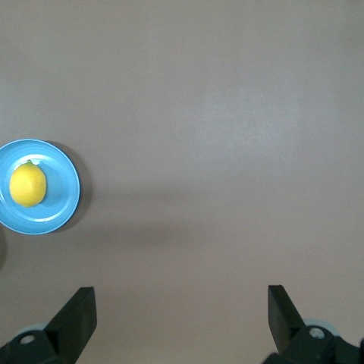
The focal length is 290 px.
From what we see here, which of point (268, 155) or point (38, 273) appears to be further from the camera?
point (38, 273)

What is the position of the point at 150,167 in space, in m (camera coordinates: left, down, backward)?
(0.067, -0.031, -0.625)

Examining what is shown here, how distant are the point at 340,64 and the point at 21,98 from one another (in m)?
0.663

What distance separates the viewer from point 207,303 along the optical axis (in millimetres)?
645

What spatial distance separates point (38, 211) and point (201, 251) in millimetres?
356

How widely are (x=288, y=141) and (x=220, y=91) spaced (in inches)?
6.96

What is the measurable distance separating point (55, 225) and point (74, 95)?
10.74 inches

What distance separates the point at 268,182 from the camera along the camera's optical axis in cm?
61.4

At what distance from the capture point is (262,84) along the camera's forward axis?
597mm

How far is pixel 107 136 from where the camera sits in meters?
0.624

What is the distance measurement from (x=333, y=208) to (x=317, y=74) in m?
0.287

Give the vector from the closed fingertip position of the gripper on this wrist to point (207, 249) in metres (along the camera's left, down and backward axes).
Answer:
(-0.055, 0.087, -0.471)

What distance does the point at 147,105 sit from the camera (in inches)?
24.16

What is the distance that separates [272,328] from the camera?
0.140 meters

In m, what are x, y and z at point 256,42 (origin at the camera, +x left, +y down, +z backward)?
(-0.153, -0.285, -0.590)

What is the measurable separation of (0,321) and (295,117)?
30.80 inches

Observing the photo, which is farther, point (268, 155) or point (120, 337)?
point (120, 337)

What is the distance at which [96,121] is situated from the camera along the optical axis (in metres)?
0.623

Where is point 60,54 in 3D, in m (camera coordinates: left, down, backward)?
(0.246, -0.261, -0.614)

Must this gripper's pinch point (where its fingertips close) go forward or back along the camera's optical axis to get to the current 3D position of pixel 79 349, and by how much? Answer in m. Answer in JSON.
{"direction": "back", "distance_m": 0.033}

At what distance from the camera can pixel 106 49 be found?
608 millimetres

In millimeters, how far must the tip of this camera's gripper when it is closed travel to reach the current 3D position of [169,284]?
510

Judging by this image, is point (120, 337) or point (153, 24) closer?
point (153, 24)

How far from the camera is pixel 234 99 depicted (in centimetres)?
60.3

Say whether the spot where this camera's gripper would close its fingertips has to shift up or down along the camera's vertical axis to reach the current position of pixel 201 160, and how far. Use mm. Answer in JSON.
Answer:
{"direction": "up", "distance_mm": 104}
